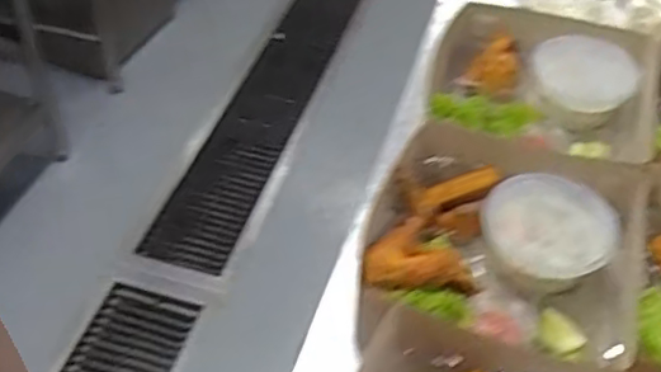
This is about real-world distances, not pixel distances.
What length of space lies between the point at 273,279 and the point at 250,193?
1.034ft

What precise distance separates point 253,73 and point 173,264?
73.3 cm

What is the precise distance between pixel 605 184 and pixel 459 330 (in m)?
0.215

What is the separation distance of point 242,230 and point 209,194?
0.166 metres

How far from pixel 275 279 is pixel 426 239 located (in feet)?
3.465

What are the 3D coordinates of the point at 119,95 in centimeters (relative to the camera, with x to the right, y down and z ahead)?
(-60.1, -25.7, 220.3)

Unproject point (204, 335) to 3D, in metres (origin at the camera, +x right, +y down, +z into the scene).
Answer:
(-0.275, 0.327, 1.690)

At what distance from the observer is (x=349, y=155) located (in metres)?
1.824

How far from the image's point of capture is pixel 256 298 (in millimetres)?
1687

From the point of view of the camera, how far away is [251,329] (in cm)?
166.1

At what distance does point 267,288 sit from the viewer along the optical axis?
1687mm

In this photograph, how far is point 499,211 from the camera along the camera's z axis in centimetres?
64.3

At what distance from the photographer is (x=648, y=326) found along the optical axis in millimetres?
554

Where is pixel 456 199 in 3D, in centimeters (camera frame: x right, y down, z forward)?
(11.1, 1.2, 68.6)

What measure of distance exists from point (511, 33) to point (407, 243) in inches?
12.42

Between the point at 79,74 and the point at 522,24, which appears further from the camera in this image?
the point at 79,74

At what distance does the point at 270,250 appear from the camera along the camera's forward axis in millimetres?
1758

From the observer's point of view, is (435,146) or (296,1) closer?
(435,146)

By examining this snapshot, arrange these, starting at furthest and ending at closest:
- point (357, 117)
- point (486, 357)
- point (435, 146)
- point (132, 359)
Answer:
point (357, 117) > point (132, 359) > point (435, 146) > point (486, 357)

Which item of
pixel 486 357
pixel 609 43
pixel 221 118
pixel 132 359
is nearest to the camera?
pixel 486 357

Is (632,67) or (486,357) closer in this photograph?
(486,357)

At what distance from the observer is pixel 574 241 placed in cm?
64.5

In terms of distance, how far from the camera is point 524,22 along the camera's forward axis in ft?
2.697
